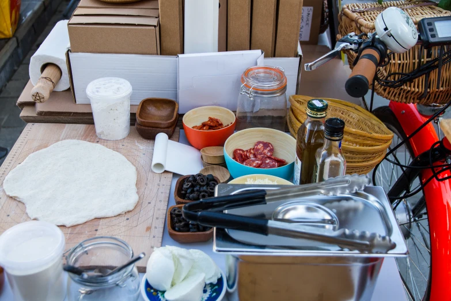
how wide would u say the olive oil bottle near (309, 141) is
About 5.0 cm.
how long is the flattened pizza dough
About 27.0 cm.
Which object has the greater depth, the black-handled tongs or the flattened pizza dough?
The flattened pizza dough.
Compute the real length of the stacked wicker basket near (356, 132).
About 21.7 cm.
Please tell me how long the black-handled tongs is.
About 32.3 cm.
